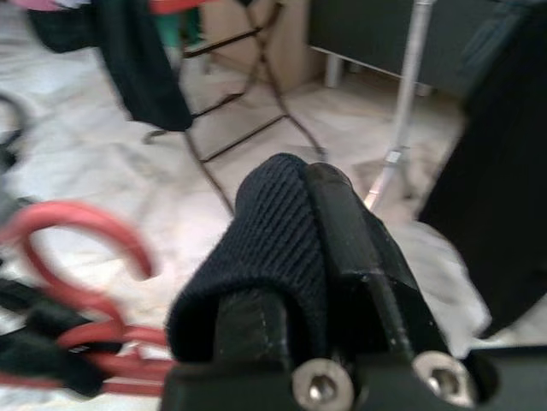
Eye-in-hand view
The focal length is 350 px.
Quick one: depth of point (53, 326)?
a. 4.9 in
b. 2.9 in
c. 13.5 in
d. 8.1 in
d
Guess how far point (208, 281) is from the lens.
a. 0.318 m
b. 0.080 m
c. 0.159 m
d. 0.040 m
b
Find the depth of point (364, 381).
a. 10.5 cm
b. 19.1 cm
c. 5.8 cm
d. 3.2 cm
c
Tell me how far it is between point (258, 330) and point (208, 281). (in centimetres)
1.7 cm
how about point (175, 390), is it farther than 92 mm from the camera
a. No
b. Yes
a
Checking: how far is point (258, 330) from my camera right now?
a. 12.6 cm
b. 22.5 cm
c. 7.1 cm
c
